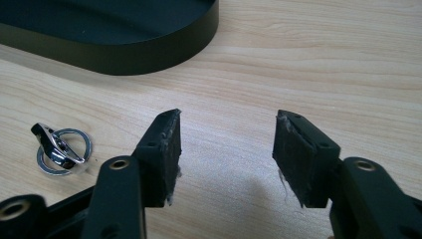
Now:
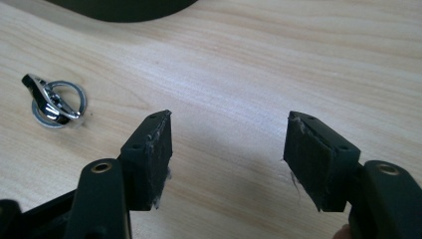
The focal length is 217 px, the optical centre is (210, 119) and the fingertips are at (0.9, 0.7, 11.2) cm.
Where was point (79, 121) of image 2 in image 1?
[84, 166]
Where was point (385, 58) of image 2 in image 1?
[377, 91]
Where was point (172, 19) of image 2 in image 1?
[175, 70]
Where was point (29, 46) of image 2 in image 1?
[41, 100]
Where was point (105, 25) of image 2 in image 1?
[114, 78]
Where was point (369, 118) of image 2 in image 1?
[376, 146]
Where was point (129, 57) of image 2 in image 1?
[135, 104]
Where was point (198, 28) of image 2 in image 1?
[199, 76]
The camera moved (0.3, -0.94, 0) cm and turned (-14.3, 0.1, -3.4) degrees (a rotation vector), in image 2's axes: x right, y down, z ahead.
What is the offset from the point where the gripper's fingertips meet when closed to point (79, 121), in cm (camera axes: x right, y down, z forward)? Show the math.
Match in image 1: (84, 166)
Lens distortion: small
Corrected for the turn = (84, 166) rotated by (14.3, -0.1, 3.4) degrees = (85, 104)
Parallax in y = 104 - 121 = -17 px
Pixels from centre = 104 - 119 = -15 px
Depth = (focal length · move down - pixels from centre · move ahead) / parallax = (217 · (-0.94) - (-15) · 0) / (-17) = (-203.98 - 0) / (-17) = -203.98 / (-17) = 12.0 cm
Right of the camera = (x - centre x) · depth / focal length = (79 - 210) · 12.0 / 217 = -7.2 cm
Down from the camera = (y - centre y) · depth / focal length = (121 - 119) · 12.0 / 217 = 0.1 cm
Offset = (right, down, depth) - fingertips = (-7.2, 0.1, 12.0) - (0.9, 0.7, 11.2) = (-8.1, -0.6, 0.8) cm
Between the fingers? no
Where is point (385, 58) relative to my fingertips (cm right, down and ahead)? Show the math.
Match in image 1: (377, 91)
Lens distortion: small
Corrected for the turn = (377, 91) rotated by (14.3, -0.1, 3.4) degrees = (390, 44)
Parallax in y = 44 - 58 = -14 px
Pixels from centre = 44 - 119 = -75 px
Depth = (focal length · move down - pixels from centre · move ahead) / parallax = (217 · (-0.94) - (-75) · 0) / (-14) = (-203.98 - 0) / (-14) = -203.98 / (-14) = 14.6 cm
Right of the camera ≈ 11.9 cm
Down from the camera ≈ -4.2 cm
Offset = (right, down, depth) - fingertips = (11.9, -4.2, 14.6) - (0.9, 0.7, 11.2) = (11.0, -4.9, 3.4) cm
Between the fingers? no
